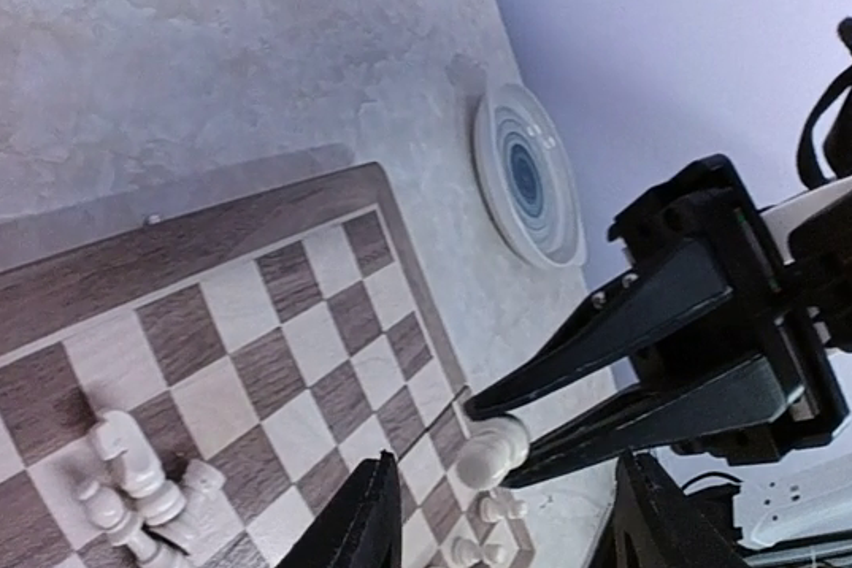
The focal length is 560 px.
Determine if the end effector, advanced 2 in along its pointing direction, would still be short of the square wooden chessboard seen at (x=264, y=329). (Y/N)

Y

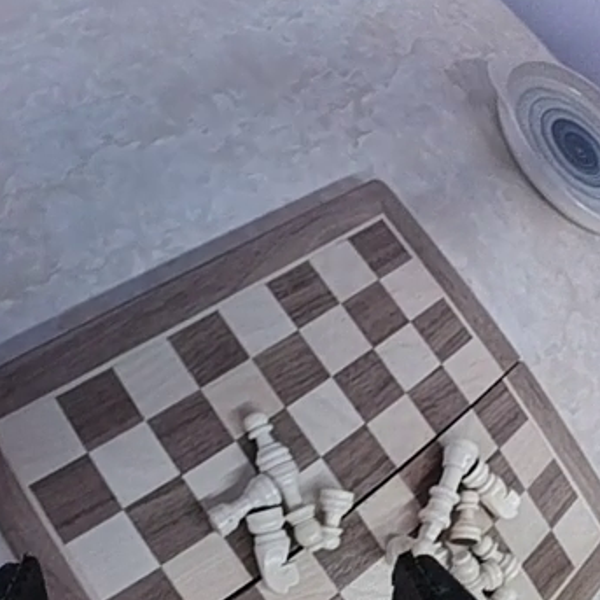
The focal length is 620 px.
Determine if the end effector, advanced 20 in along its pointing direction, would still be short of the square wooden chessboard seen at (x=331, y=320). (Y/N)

N

